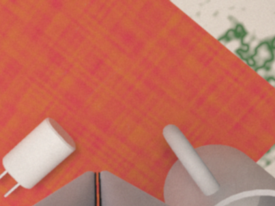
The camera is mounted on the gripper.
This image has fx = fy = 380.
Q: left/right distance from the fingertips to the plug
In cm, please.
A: left 3.9
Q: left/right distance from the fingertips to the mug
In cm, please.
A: right 7.0
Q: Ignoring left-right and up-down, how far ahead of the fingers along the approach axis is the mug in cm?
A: 5.2
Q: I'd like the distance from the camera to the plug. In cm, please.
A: 25.7
